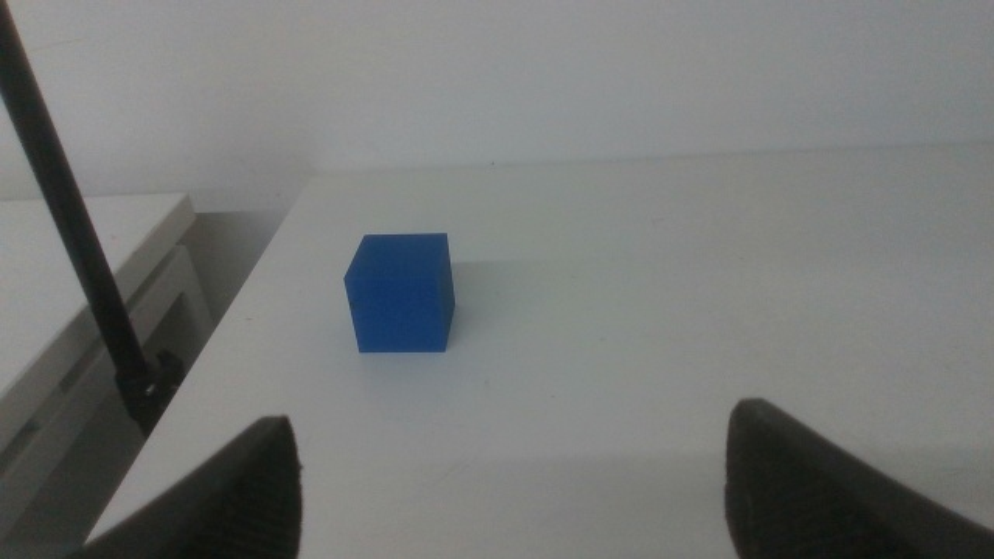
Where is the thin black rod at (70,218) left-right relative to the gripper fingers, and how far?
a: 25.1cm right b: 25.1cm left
b
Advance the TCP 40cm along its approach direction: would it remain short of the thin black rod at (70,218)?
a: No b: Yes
a
